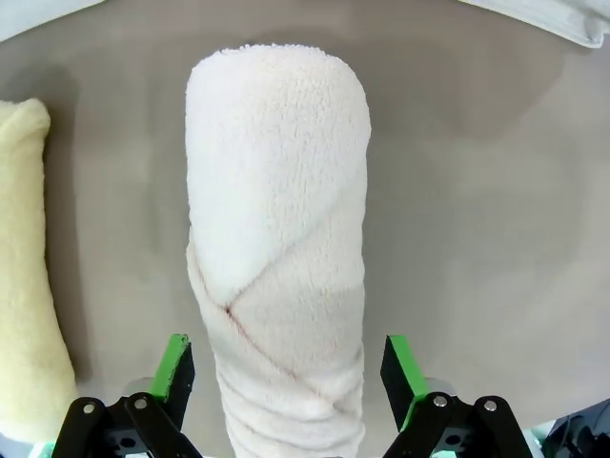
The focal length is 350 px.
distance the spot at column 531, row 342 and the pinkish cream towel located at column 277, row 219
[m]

0.220

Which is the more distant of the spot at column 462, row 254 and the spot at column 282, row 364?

spot at column 462, row 254

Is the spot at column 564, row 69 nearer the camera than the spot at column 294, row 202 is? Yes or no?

No

